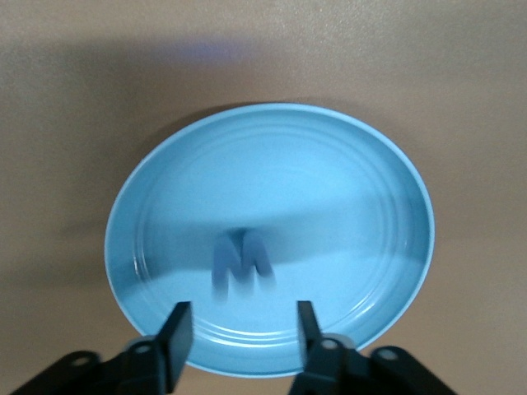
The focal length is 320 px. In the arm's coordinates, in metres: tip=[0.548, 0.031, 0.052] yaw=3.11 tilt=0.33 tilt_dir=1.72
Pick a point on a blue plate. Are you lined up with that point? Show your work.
Blue plate: pixel (354, 206)
Going straight down, the gripper lands at: (243, 260)
Error right in the picture ≈ 0.071 m
Error up in the picture ≈ 0.034 m
Picture right, in the arm's axes = (cos(yaw), sin(yaw)) = (cos(3.11), sin(3.11)) = (-1.000, 0.032)
Picture up, in the arm's axes = (-sin(yaw), cos(yaw)) = (-0.032, -1.000)
Move = error right × picture right + error up × picture up = 0.071 × (-1.000, 0.032) + 0.034 × (-0.032, -1.000) = (-0.072, -0.032) m
New position = tip + move = (0.548, 0.031) + (-0.072, -0.032) = (0.476, -0.001) m
Length of the move = √((-0.072)² + (-0.032)²) = 0.079 m
Lined up (within 0.02 m)? 0.079 ≥ 0.02, so no
